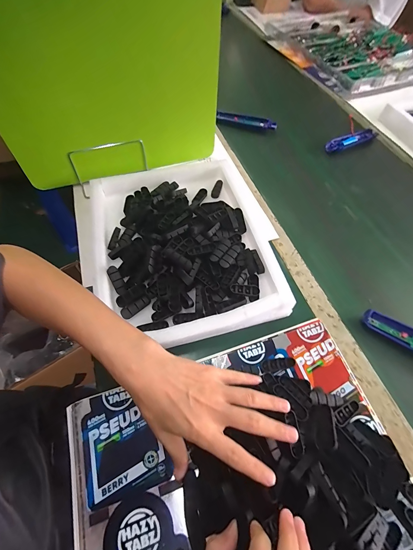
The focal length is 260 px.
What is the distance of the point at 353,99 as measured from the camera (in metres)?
0.824

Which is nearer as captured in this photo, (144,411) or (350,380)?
(144,411)

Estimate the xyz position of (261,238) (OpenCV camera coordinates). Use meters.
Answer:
(0.092, -0.062, 0.433)

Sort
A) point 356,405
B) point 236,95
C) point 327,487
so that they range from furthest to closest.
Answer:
1. point 236,95
2. point 356,405
3. point 327,487

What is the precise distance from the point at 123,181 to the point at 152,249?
7.88 inches

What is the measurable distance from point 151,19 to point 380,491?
60.3 centimetres

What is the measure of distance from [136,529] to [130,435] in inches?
3.42

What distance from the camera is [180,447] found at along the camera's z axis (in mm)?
285

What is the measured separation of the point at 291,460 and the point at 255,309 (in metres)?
0.182

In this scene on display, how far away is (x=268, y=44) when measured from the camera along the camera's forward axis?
1050mm

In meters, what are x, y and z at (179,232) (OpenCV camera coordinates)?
(-0.046, -0.071, 0.429)

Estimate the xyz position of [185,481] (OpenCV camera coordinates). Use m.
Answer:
(-0.023, 0.235, 0.292)

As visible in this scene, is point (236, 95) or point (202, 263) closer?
point (202, 263)

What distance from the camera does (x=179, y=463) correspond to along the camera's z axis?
0.939 feet

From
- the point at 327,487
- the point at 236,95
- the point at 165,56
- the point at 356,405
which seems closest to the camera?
the point at 327,487

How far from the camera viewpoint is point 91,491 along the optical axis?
0.946 ft

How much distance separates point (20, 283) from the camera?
0.293 metres

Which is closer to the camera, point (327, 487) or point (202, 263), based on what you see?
point (327, 487)

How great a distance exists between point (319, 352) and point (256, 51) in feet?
4.293

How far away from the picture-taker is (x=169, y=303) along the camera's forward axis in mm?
374

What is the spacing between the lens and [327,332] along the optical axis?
387 mm

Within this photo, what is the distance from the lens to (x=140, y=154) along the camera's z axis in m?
0.561

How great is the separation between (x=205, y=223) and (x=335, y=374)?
31.0 centimetres
